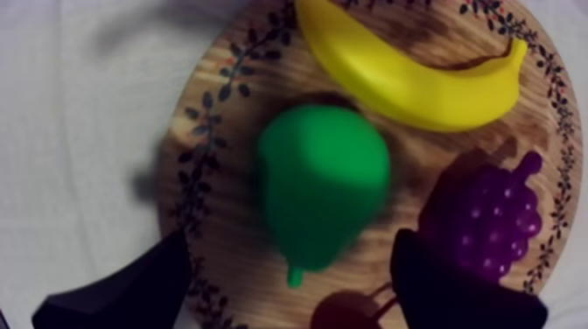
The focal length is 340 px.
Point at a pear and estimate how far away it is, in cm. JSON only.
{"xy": [323, 178], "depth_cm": 13.8}
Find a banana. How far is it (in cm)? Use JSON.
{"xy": [412, 75], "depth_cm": 14.5}
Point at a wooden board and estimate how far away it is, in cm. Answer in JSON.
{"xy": [219, 209], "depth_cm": 17.5}
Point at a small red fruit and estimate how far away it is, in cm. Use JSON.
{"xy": [346, 311], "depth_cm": 20.2}
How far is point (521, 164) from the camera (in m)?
0.17
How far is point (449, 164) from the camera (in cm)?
19.6
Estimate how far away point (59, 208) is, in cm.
16.8
